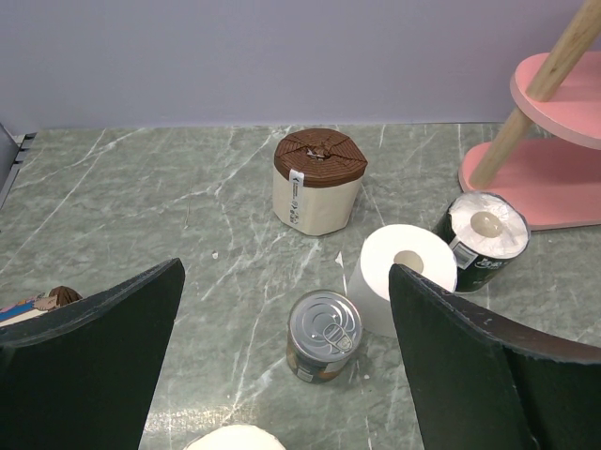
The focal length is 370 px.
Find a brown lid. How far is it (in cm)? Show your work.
Pixel: (324, 154)
Endpoints: (274, 157), (364, 157)
Size in the image = 364 - 274 = 90 px
Actual size ≈ 12.0 cm
Depth = focal length · actual size / size in the image = 370 · 12.0 / 90 = 49.3 cm
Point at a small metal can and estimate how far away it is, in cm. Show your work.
Pixel: (324, 322)
Endpoints: (288, 334), (359, 339)
Size in the image = √((359 - 288)² + (339 - 334)²) = 71 px
Actual size ≈ 7.0 cm
Depth = focal length · actual size / size in the image = 370 · 7.0 / 71 = 36.5 cm
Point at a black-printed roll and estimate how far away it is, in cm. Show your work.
Pixel: (485, 232)
Endpoints: (449, 207), (502, 267)
Size in the image = √((502 - 449)² + (267 - 207)²) = 80 px
Actual size ≈ 9.3 cm
Depth = focal length · actual size / size in the image = 370 · 9.3 / 80 = 43.0 cm
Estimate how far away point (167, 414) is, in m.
0.408
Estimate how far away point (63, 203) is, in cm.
55.8
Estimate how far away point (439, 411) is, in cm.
9.5
